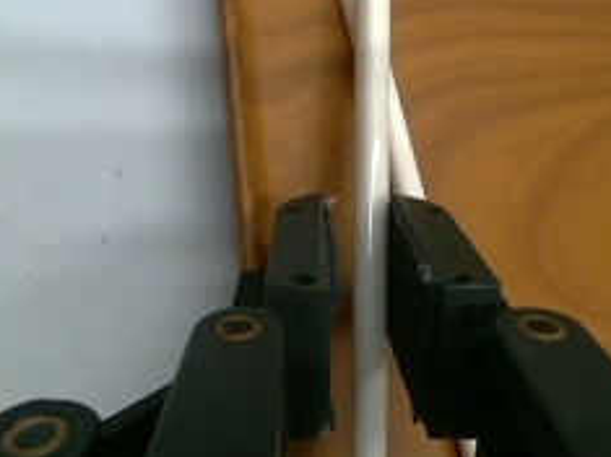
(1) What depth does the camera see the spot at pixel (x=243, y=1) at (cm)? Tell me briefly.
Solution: Approximately 12.1 cm.
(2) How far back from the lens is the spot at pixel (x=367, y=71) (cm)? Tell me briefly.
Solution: About 9.9 cm.
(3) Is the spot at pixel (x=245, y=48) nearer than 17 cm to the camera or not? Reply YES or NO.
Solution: YES.
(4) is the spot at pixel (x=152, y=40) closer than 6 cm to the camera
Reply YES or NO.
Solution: NO.
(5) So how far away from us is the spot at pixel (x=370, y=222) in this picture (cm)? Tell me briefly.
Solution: I'd say 9.6 cm.
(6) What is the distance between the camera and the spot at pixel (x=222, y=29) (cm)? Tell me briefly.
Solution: Its depth is about 10.8 cm.
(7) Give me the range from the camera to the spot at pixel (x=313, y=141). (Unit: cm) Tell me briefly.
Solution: Maybe 11.7 cm.
